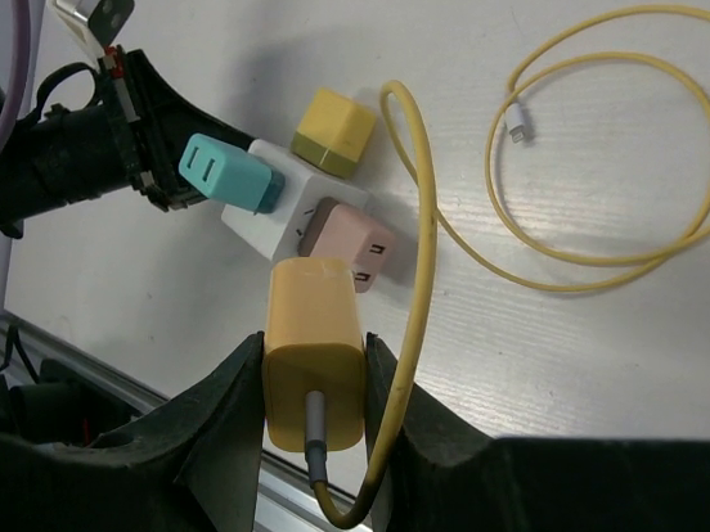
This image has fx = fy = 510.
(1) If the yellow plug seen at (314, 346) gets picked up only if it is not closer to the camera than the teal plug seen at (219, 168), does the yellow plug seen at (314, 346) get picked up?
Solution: no
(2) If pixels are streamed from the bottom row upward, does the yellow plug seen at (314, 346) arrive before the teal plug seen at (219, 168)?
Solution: yes
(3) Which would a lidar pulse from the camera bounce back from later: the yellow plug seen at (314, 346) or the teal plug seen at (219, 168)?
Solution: the teal plug
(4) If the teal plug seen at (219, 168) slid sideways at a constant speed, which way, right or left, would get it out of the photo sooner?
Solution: left
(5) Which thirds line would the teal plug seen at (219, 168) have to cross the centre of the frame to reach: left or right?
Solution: right
